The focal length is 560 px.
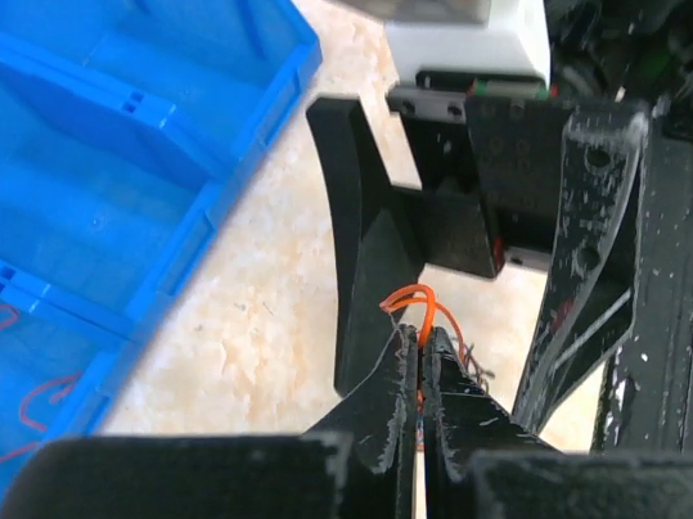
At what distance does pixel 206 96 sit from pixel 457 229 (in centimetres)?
40.2

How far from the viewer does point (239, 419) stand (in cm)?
45.7

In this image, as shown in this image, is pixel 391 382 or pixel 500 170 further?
pixel 500 170

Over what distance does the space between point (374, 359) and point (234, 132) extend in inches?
14.29

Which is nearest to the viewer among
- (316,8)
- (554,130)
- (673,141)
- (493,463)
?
(493,463)

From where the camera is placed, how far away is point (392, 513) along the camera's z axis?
0.159ft

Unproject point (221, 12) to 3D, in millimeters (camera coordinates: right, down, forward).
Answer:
(-112, -226, 530)

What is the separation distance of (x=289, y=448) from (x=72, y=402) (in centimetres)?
43.8

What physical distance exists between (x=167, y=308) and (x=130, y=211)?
0.11 m

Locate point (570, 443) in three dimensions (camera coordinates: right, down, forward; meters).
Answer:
(0.179, 0.148, 0.422)

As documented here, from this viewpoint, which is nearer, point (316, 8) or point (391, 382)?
point (391, 382)

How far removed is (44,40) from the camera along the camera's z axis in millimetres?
537

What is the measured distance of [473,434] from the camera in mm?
77

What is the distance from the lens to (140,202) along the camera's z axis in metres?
0.53

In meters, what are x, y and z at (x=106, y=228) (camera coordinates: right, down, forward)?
(-0.211, -0.028, 0.525)

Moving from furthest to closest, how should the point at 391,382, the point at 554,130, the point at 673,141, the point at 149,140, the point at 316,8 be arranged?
1. the point at 316,8
2. the point at 673,141
3. the point at 149,140
4. the point at 554,130
5. the point at 391,382

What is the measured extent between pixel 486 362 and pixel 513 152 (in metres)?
0.30

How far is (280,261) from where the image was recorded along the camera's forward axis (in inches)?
19.70

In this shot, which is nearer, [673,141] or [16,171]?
[673,141]

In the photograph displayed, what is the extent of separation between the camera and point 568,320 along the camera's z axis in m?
0.18

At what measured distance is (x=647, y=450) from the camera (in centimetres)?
41.5

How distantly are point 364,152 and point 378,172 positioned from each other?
0.01 m

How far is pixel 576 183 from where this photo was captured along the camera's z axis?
0.16 metres
